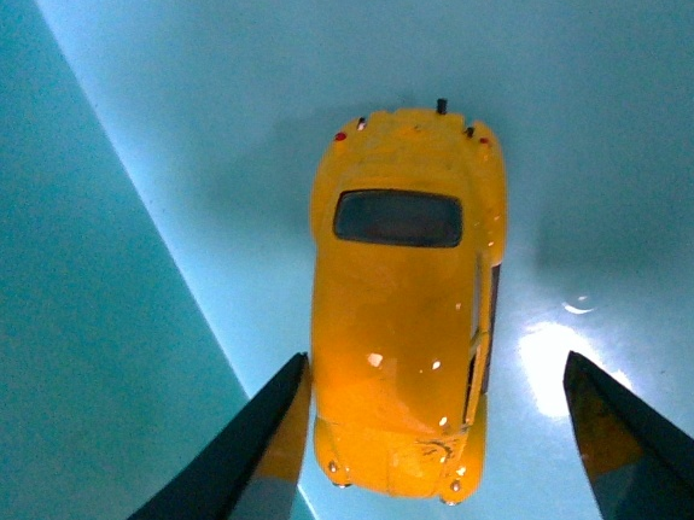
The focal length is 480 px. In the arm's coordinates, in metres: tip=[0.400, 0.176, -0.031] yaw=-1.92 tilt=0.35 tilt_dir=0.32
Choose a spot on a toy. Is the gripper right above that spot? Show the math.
Toy: at (404, 322)
Going straight down, the gripper lands at: (427, 356)
Offset right in the image: about -0.003 m
Offset up in the image: about 0.012 m
Image right, in the arm's axes = (cos(yaw), sin(yaw)) = (cos(-1.92), sin(-1.92)) = (-0.342, -0.940)
Image up, in the arm's axes = (-sin(yaw), cos(yaw)) = (0.940, -0.342)
Move = offset right * image right + offset up * image up = -0.003 * (-0.342, -0.940) + 0.012 * (0.940, -0.342) = (0.012, -0.001) m
Goal = tip + move = (0.400, 0.176) + (0.012, -0.001) = (0.412, 0.175) m
Distance to move = sqrt(0.012^2 + (-0.001)^2) = 0.012 m
Lined up (within 0.02 m)? 0.012 < 0.02, so yes
